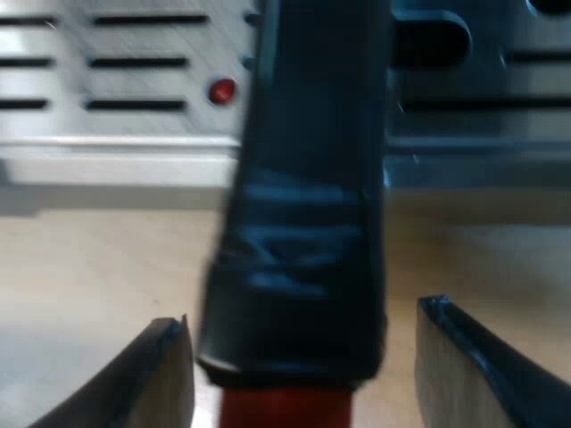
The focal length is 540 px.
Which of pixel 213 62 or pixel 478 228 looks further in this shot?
pixel 478 228

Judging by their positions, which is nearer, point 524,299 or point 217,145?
point 217,145

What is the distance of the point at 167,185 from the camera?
194mm

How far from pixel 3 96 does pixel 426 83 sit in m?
0.148

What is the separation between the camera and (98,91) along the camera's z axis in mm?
193

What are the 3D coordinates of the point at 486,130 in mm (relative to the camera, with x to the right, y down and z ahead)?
(63, -31, 180)

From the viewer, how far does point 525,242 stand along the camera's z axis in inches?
9.11

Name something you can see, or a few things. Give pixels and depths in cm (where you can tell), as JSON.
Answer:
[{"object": "dark handle", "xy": [308, 178]}, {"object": "small red button", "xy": [222, 90], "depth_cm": 19.0}, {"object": "espresso machine", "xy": [464, 152], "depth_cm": 18.1}]

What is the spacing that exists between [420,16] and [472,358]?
0.133m

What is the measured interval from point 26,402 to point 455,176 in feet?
0.672

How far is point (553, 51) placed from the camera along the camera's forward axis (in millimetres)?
181

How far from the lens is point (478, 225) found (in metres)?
0.233

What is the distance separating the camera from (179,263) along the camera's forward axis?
9.53 inches

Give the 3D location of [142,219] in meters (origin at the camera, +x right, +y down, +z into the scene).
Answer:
(-0.068, -0.002, 0.245)

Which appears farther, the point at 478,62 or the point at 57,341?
the point at 57,341

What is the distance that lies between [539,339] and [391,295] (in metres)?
0.063

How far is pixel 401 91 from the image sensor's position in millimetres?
184

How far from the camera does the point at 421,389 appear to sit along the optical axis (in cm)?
12.3
